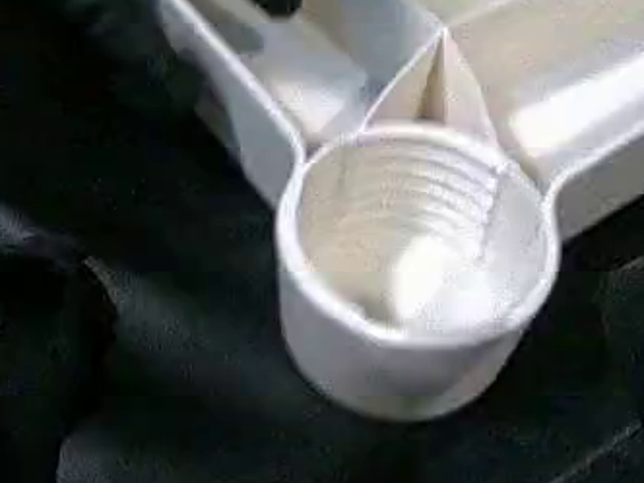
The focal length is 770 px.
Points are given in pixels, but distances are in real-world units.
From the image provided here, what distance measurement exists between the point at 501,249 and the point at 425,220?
20mm

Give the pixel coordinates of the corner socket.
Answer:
(418, 262)

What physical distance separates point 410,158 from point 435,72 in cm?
4.1

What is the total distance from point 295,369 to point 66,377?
0.11 metres

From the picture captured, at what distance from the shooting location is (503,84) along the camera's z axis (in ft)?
0.73

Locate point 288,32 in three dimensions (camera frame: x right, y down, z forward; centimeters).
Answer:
(-1.1, -6.8, 24.6)

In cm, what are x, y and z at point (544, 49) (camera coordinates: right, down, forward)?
(6.6, -5.8, 22.9)

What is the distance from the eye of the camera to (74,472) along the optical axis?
167mm

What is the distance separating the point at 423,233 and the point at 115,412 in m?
0.08

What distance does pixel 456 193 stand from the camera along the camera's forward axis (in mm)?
175

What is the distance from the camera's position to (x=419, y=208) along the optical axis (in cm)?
17.9

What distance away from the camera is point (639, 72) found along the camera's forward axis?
232 millimetres

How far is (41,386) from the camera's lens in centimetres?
7.7

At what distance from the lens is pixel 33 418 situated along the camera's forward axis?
75 millimetres

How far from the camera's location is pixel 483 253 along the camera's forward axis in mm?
172
